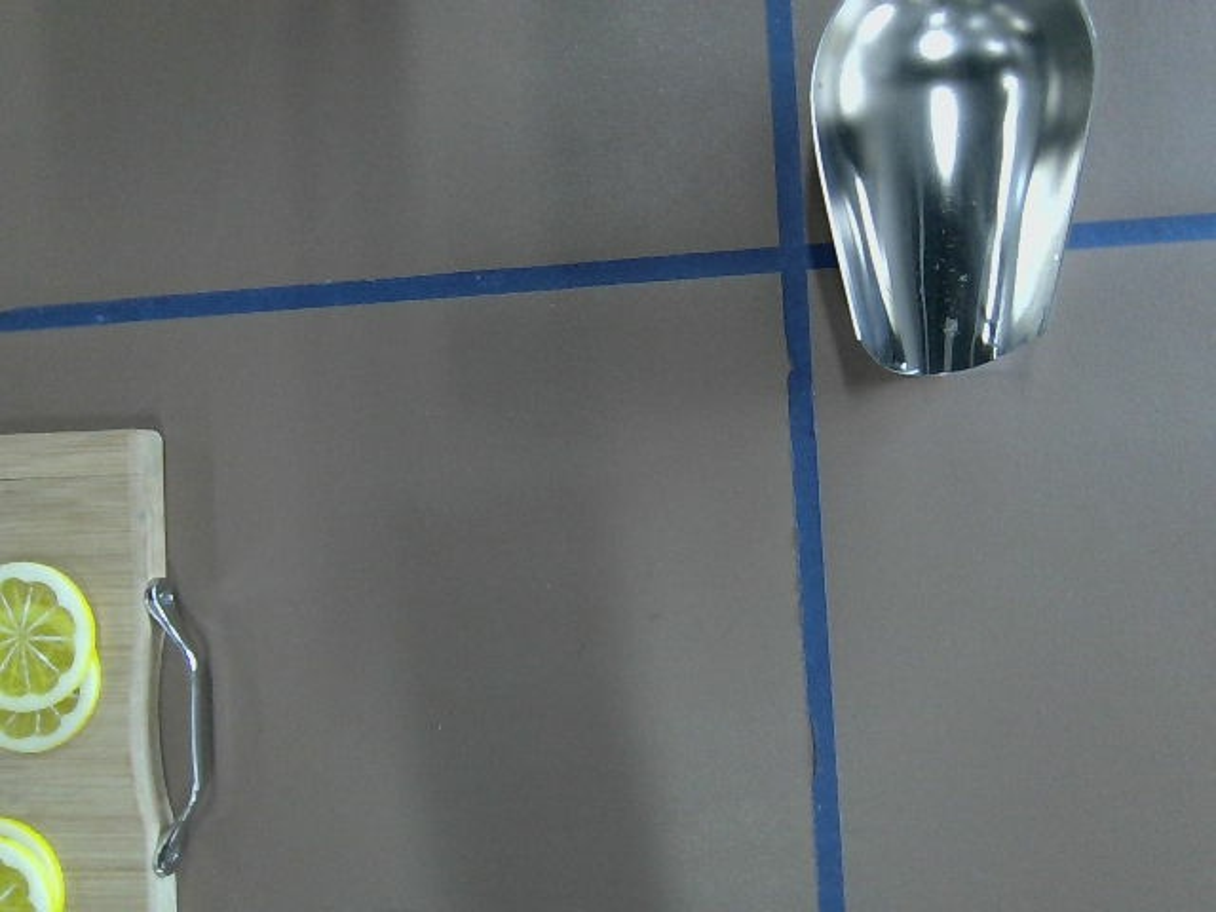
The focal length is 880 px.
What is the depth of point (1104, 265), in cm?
33.7
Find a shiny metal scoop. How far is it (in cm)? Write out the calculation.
Pixel: (947, 103)
Endpoints: (823, 187), (1076, 187)
Size in the image = 1076 - 823 = 253 px
True size: about 8.9 cm
Depth = focal length * true size / size in the image = 880 * 8.9 / 253 = 31.0 cm
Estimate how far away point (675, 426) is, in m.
0.350
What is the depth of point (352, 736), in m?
0.358
